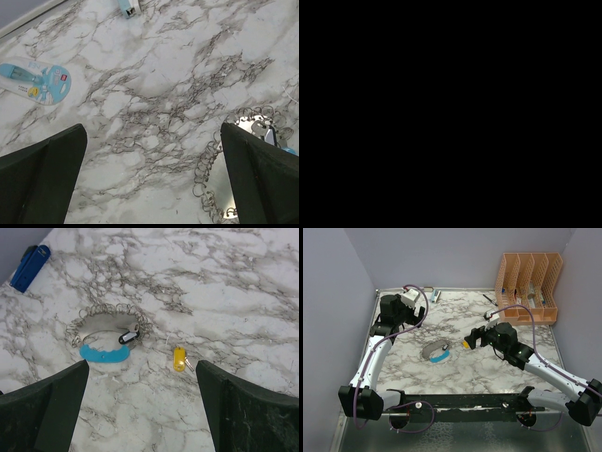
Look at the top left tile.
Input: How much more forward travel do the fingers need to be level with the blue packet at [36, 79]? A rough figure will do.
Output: 24 centimetres along the approach axis.
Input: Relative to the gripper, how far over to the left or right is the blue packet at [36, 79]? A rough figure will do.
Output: Should be 24 centimetres to the left.
